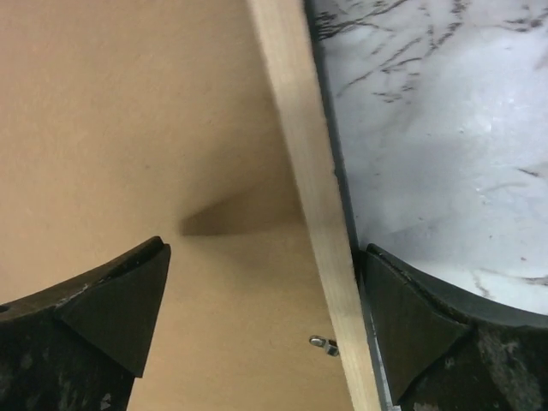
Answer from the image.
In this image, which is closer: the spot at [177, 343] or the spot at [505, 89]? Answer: the spot at [505, 89]
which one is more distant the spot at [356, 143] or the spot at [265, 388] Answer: the spot at [265, 388]
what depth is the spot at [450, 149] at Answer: 4.7 inches
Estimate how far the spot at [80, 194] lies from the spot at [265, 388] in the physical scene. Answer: 6.1 inches
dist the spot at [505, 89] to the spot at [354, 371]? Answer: 5.4 inches
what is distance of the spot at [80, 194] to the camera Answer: 6.6 inches
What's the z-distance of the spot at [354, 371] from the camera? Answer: 6.4 inches
